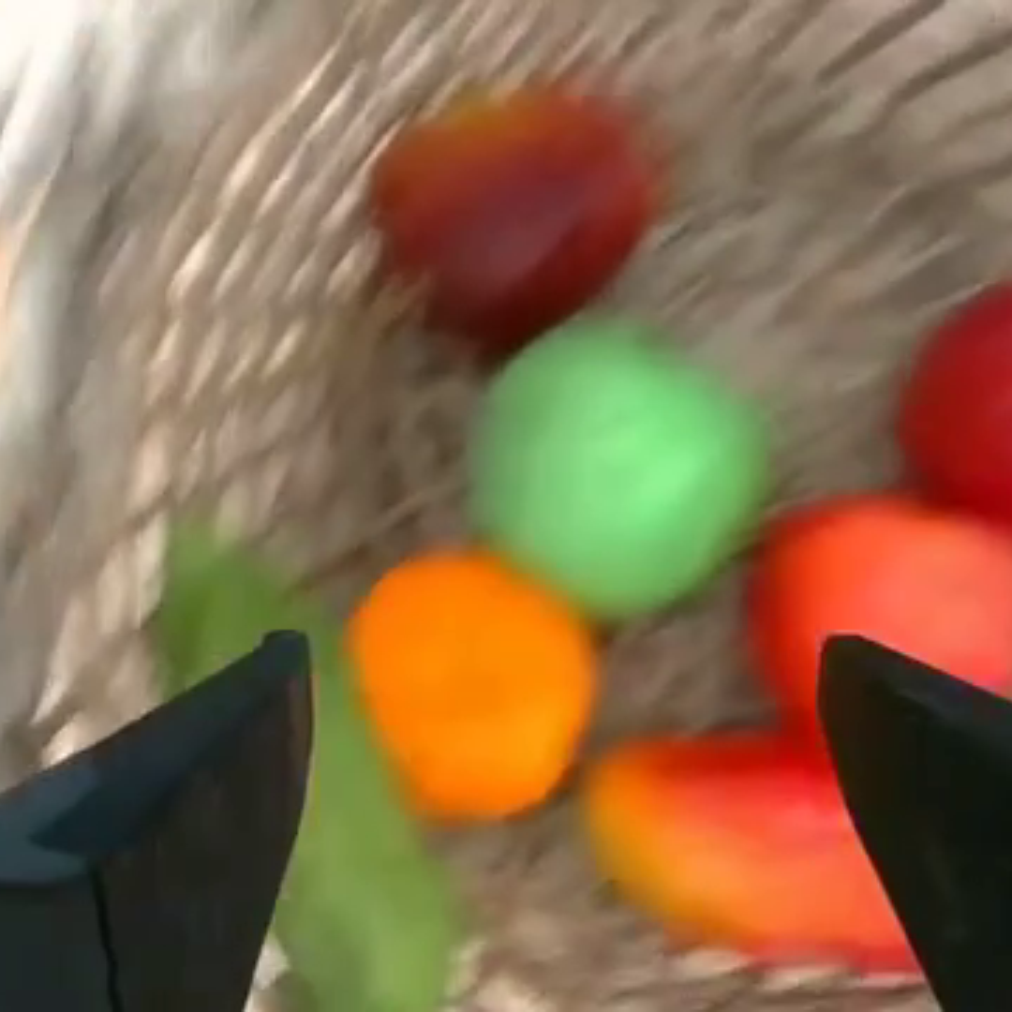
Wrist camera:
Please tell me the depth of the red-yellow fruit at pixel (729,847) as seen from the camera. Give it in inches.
I'd say 9.3 in.
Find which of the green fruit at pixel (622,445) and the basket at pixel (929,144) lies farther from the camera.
The basket is farther.
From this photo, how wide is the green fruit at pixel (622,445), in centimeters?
About 7.7 cm across.
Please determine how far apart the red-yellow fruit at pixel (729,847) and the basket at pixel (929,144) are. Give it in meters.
Best guess: 0.238 m.
